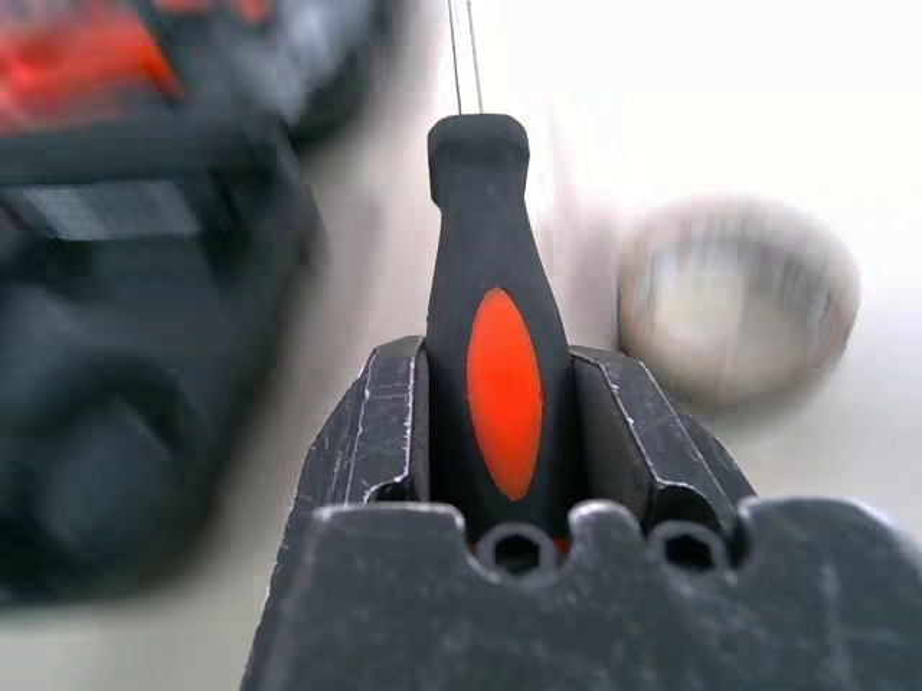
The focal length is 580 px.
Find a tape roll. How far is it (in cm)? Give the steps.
Location: (738, 295)
Opposite edges: (617, 304), (857, 304)
Size in the image = 857 - 617 = 240 px
Real size ≈ 5.2 cm
Distance = focal length × real size / size in the image = 580 × 5.2 / 240 = 12.6 cm
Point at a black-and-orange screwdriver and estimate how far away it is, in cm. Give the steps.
Location: (497, 347)
Opposite edges: (427, 331), (562, 325)
Size in the image = √((562 - 427)² + (331 - 325)²) = 135 px
Real size ≈ 2.0 cm
Distance = focal length × real size / size in the image = 580 × 2.0 / 135 = 8.6 cm
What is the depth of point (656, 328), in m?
0.135
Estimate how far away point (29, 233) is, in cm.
16.2
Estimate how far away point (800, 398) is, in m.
0.122
